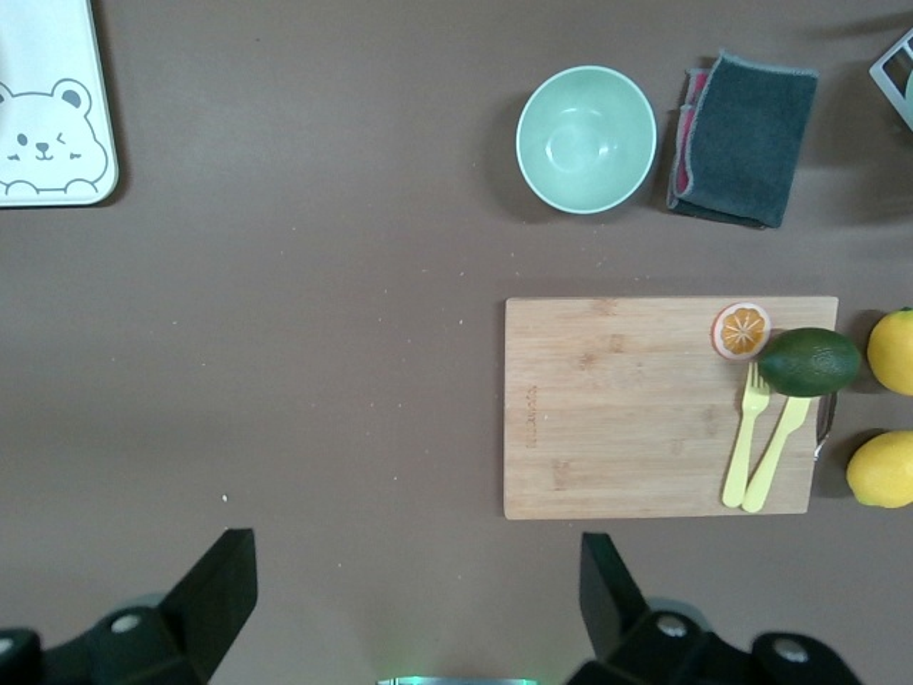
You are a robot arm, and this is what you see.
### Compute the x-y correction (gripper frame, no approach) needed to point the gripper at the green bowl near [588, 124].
The gripper should go 131 millimeters to the right and 220 millimeters up.

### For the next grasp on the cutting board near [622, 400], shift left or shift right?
Pretty sure it's right.

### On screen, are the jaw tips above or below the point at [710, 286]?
In the frame, the jaw tips are below the point at [710, 286].

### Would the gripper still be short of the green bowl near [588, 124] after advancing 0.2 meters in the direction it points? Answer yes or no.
Yes

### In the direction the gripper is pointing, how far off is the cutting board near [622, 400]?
Still 397 millimeters.

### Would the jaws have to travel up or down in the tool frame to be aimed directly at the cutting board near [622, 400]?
Move the gripper down.

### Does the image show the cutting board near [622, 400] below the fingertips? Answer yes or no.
No.

